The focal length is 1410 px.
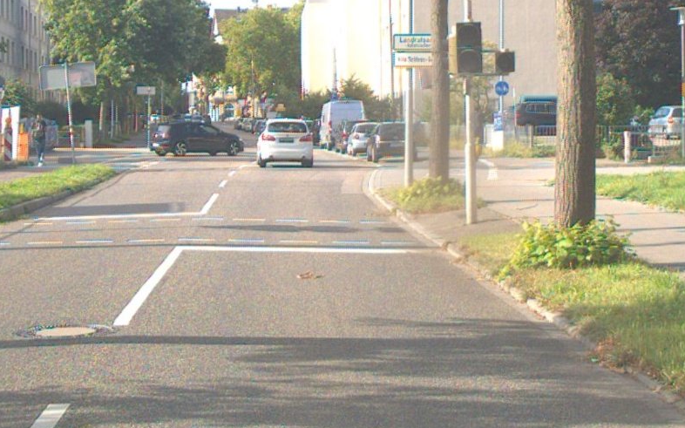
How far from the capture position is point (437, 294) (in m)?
13.8

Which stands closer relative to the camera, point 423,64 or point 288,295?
point 288,295

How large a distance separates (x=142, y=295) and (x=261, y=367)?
4227 millimetres

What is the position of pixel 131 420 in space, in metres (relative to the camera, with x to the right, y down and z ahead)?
(-1.13, 1.05, 7.53)

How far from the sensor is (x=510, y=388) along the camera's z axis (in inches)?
347

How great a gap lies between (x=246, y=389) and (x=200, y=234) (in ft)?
41.6

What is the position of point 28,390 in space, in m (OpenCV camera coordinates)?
(-1.88, 1.00, 8.44)

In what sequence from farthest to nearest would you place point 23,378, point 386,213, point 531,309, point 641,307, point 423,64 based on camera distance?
point 423,64, point 386,213, point 531,309, point 641,307, point 23,378

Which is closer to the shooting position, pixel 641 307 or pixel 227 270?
pixel 641 307

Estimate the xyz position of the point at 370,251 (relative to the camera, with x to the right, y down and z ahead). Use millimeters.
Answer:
(374, 461, 18644)

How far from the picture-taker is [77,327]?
11.2 m

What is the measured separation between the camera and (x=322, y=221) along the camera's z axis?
958 inches

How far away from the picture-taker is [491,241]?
17858 mm

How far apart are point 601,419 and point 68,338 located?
4.42m

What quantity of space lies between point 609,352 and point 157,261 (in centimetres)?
816

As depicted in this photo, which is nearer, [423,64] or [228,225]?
[228,225]

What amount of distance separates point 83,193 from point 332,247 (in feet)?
54.5

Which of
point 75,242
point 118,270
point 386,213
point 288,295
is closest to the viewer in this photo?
point 288,295

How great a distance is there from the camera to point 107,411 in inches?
304

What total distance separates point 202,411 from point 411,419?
1.16m

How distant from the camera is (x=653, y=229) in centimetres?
1934

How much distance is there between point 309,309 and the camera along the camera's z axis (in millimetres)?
12444

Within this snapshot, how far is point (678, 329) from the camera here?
10.3 meters
